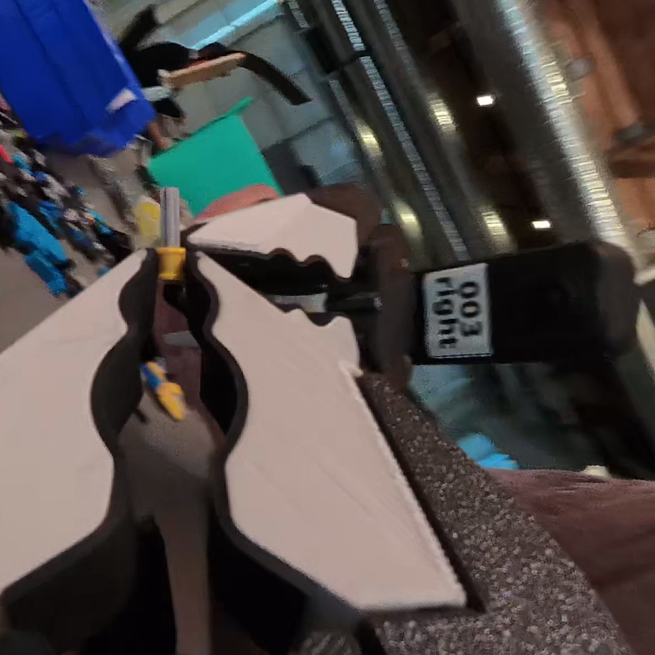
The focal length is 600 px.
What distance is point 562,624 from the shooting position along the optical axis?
7.0 cm

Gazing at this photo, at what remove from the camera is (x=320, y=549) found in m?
0.071

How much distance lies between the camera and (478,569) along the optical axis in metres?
0.074

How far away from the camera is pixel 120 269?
11.5cm

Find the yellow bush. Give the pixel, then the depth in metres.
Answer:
[170, 263], 0.133 metres
